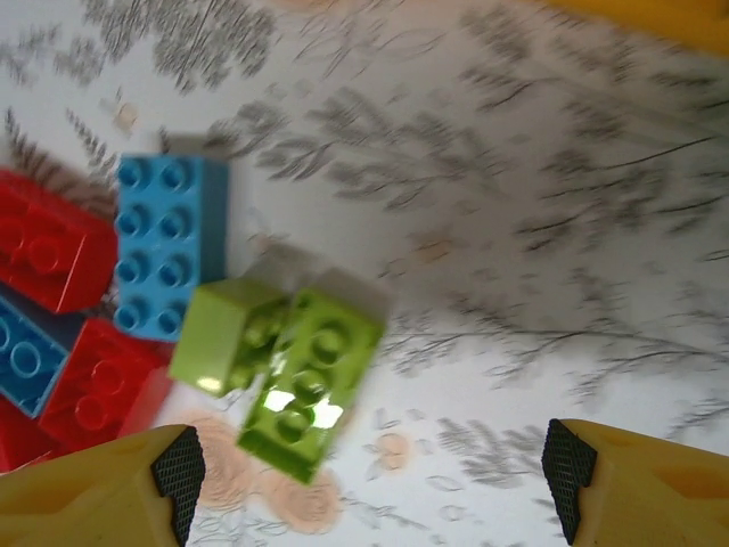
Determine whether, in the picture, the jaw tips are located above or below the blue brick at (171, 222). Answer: Below
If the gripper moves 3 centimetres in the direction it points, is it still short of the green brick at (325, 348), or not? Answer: Yes
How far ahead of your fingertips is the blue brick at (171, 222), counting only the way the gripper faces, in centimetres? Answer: 7.4
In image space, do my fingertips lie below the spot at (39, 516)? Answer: No
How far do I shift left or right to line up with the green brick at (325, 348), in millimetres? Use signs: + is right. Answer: -16
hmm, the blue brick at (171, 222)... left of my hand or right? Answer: left
